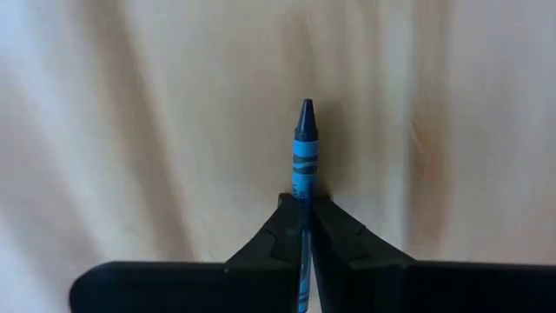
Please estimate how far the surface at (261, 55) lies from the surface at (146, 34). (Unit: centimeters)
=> 3.8 centimeters
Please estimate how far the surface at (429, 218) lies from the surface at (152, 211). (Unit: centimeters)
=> 11.0 centimeters
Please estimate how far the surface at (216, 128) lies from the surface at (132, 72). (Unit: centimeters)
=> 3.3 centimeters
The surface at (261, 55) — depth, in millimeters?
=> 90 millimeters
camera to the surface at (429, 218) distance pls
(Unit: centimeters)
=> 10.8 centimeters
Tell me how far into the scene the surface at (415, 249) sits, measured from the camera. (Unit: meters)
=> 0.114 meters
